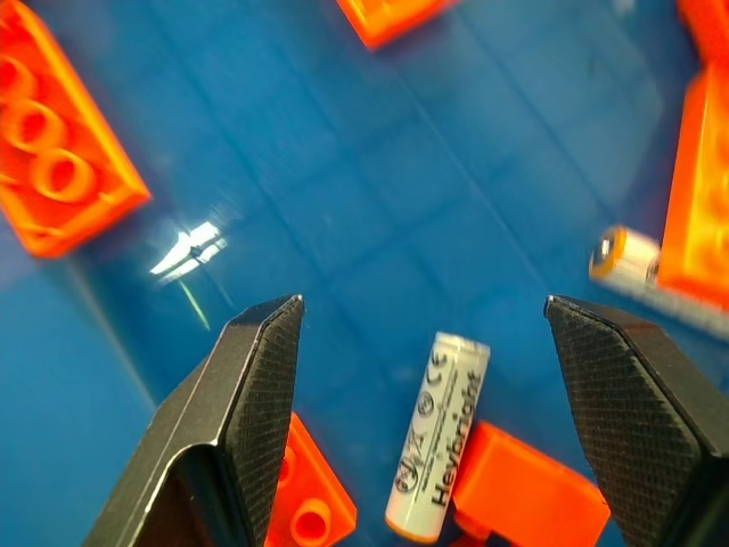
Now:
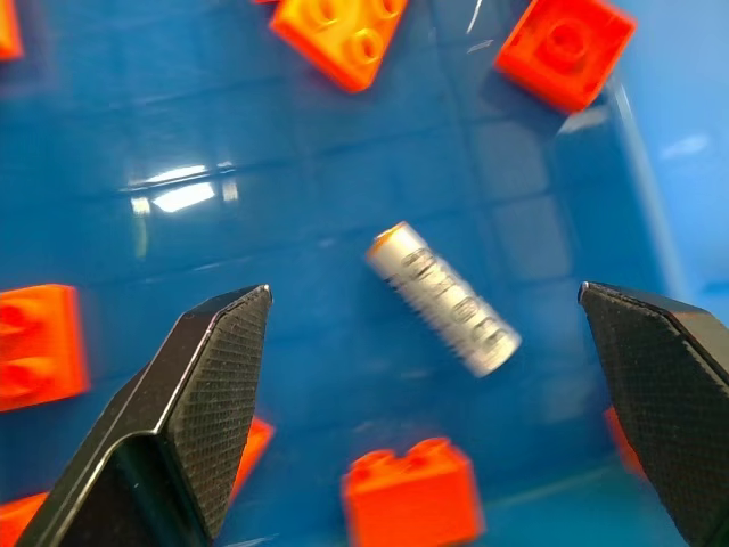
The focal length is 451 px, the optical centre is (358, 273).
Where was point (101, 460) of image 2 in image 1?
on the gripper
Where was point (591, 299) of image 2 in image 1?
on the gripper
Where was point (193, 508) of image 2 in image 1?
on the gripper
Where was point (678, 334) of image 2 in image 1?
on the gripper
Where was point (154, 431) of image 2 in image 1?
on the gripper
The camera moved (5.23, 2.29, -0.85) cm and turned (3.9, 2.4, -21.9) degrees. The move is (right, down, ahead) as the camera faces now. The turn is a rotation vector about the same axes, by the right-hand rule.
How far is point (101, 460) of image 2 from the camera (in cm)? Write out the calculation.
In image 1: it moves with the camera, so can't triangulate
Depth by eye ≈ 5.4 cm
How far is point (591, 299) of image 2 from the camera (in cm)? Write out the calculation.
In image 1: it moves with the camera, so can't triangulate
Depth by eye ≈ 9.9 cm
